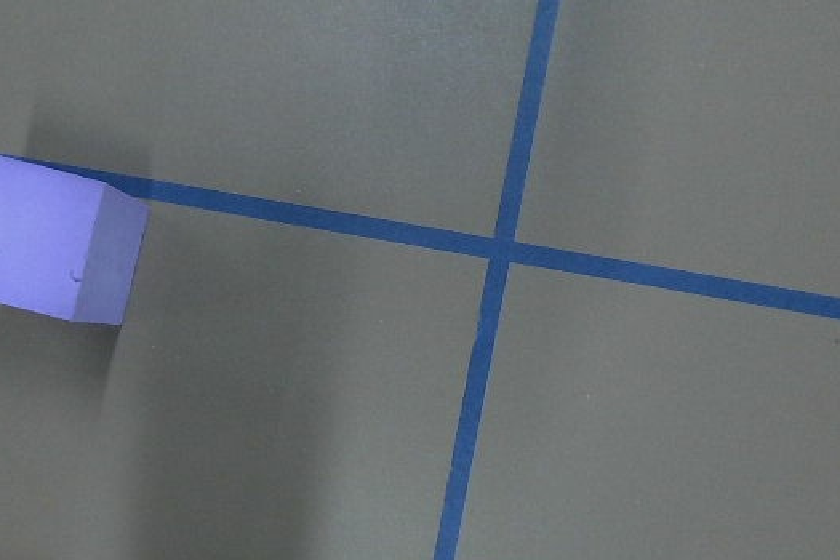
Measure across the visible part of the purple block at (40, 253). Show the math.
Actual size ≈ 5.9 cm
Endpoints: (27, 308), (61, 171)
Apparent size = √((61 - 27)² + (308 - 171)²) = 141 px
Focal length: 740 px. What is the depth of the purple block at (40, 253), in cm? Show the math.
Depth = focal length · actual size / apparent size = 740 · 5.9 / 141 = 31.0 cm
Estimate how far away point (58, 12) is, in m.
0.367
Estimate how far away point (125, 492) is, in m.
0.364
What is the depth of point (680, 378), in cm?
35.3
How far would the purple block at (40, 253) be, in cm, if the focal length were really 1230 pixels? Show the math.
Depth = focal length · actual size / apparent size = 1230 · 5.9 / 141 = 51.5 cm
